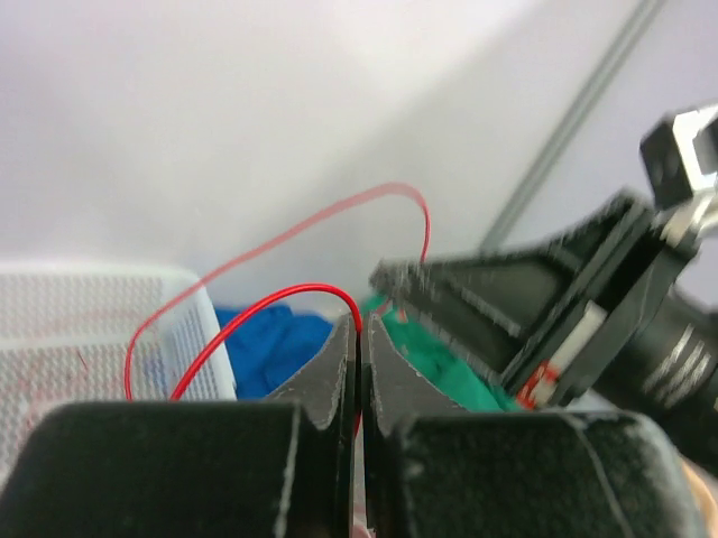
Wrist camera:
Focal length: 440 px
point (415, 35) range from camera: 551 mm
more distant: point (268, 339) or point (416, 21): point (268, 339)
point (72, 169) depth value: 471 mm
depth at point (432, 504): 30 mm
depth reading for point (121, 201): 518 mm
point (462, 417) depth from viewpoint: 34 mm
